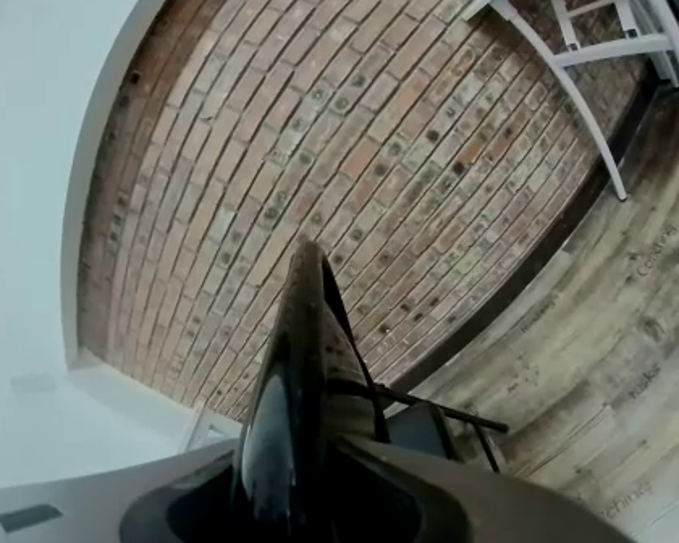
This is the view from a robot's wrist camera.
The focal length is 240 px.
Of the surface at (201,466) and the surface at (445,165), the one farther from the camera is the surface at (445,165).
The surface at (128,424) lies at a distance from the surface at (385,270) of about 127.0 cm.
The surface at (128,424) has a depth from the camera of 70.6 cm.
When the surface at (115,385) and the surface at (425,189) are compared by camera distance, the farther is the surface at (115,385).
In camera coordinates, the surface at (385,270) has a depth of 75.4 cm.
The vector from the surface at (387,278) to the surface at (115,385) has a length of 131.2 cm.
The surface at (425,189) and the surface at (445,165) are 8.7 cm apart.
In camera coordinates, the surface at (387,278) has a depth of 76.4 cm.
